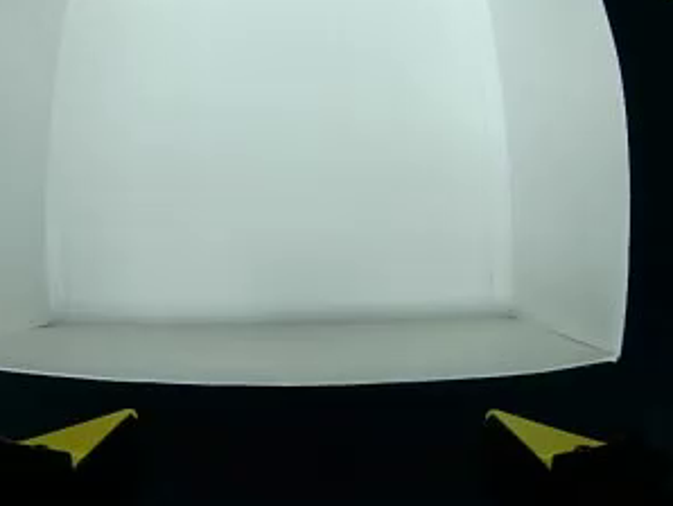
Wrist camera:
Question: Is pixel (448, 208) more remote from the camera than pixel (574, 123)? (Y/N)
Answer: Y.

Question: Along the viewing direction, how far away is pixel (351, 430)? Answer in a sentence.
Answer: Its depth is about 35.2 cm.

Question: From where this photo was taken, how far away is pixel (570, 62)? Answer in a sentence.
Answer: The camera is 24.7 cm from pixel (570, 62).

